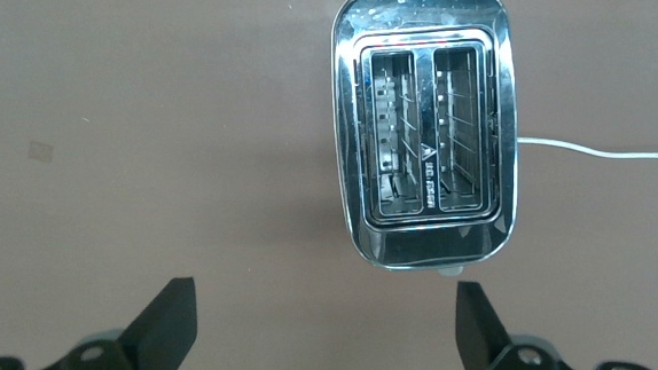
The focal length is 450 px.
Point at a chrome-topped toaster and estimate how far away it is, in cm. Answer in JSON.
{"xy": [425, 123], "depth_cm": 37.5}
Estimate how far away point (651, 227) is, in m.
0.579
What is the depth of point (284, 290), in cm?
58.3
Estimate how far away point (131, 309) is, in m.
0.584
